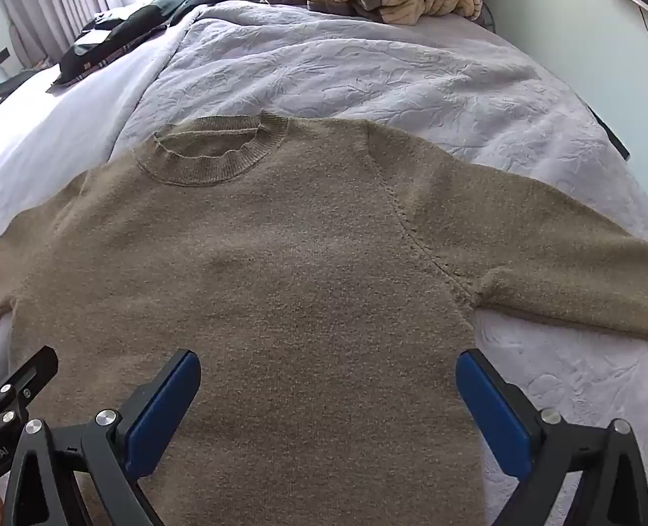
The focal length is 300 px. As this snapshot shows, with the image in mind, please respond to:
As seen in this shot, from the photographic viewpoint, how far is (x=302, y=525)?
0.12 m

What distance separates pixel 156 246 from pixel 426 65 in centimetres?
37.7

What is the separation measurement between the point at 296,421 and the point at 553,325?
0.618 ft

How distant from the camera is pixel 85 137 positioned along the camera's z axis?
12.59 inches

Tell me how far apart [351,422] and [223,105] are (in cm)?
33.0

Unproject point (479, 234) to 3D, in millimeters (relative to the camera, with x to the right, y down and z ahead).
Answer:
(121, -23, 213)

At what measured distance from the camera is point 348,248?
21.5cm

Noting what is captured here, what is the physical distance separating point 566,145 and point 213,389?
1.315ft

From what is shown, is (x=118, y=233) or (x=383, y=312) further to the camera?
(x=118, y=233)

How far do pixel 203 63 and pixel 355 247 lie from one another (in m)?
0.43

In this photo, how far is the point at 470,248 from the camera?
20.8 cm

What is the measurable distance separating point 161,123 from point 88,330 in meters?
0.26

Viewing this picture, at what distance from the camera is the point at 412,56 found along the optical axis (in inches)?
12.70

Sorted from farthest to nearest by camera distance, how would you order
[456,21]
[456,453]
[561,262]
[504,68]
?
1. [456,21]
2. [504,68]
3. [561,262]
4. [456,453]

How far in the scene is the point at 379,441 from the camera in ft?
0.49

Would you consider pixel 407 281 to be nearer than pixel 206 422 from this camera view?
No

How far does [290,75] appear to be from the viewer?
1.038 ft

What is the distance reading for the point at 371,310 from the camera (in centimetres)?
19.1

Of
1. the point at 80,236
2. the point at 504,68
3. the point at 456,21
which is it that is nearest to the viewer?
the point at 80,236

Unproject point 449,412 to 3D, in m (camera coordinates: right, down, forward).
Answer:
(0.074, 0.088, 0.152)

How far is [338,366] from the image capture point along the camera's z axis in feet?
0.57

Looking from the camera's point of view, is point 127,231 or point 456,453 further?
point 127,231

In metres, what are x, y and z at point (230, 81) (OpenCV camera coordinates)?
(-0.121, -0.235, 0.328)
